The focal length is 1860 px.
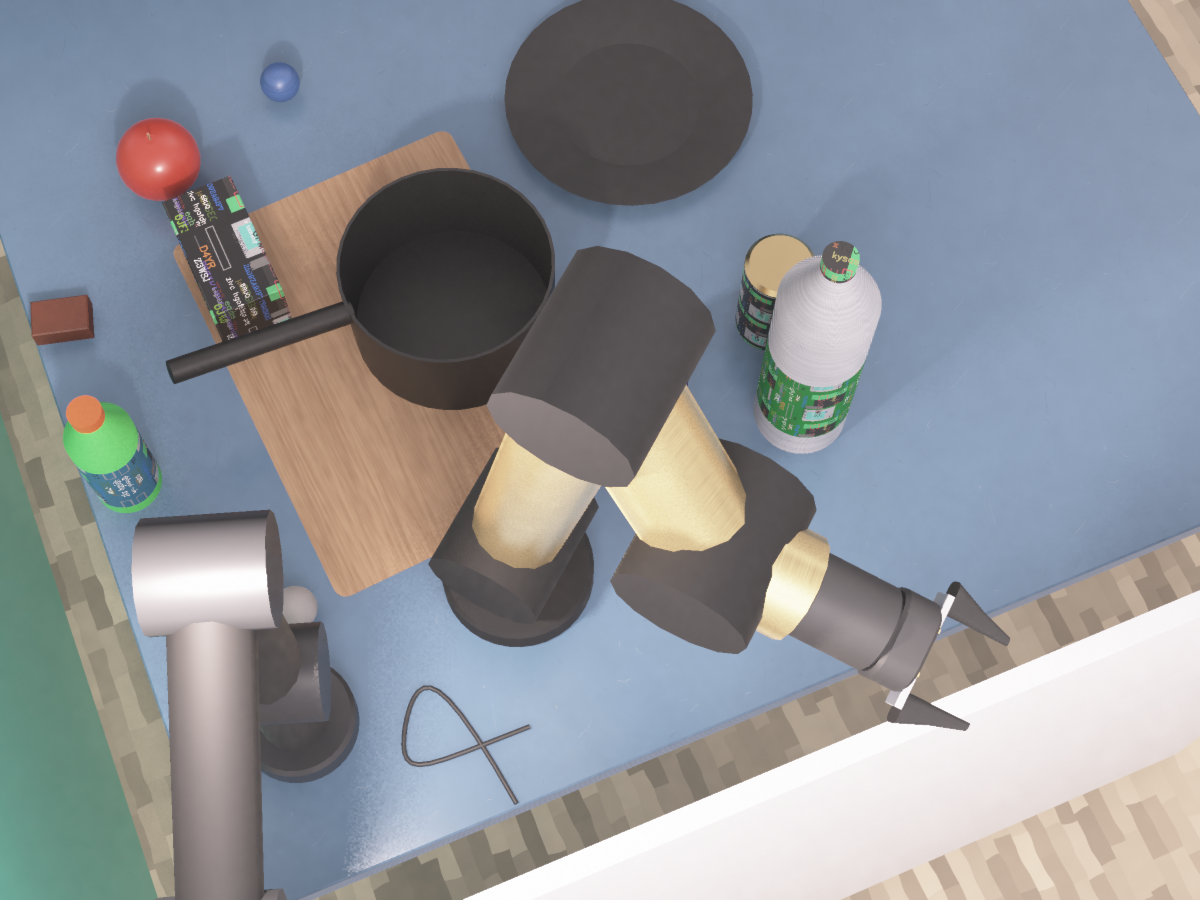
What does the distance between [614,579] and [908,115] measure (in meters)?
0.80

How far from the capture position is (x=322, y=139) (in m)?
1.88

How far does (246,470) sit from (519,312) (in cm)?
30.2

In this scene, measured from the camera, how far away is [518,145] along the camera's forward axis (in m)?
1.86

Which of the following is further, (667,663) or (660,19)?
(660,19)

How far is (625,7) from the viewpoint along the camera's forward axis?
1921mm

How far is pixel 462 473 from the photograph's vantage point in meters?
1.74

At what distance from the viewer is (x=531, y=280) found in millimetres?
1813

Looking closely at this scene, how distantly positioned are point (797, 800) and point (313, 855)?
0.42m

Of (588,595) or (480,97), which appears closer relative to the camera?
(588,595)

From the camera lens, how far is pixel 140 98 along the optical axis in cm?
189.3

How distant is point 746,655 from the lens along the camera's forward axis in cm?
167.8

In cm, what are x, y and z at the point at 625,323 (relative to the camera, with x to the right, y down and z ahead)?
(1.6, -7.8, 114.0)

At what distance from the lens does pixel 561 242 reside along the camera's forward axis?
6.018ft

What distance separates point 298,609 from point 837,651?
55.6 centimetres

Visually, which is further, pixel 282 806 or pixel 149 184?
pixel 149 184

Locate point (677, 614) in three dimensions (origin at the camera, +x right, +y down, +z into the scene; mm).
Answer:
(54, 114, 1287)

